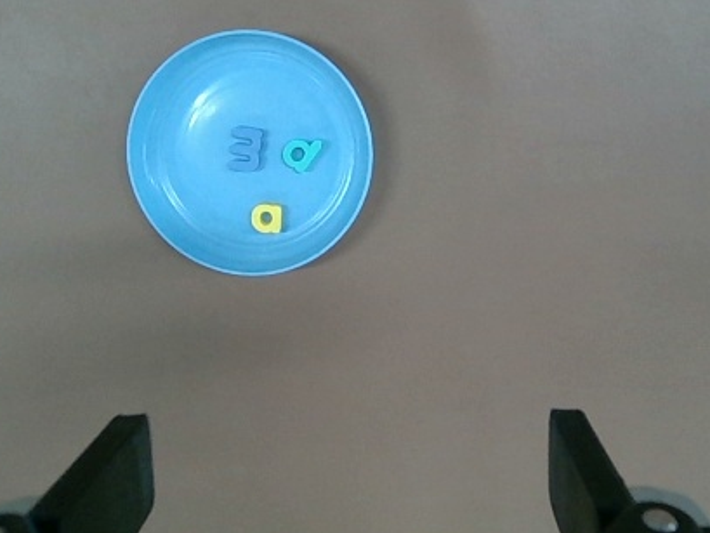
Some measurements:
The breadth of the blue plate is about 19.6 cm.
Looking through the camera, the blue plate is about 55.5 cm away.
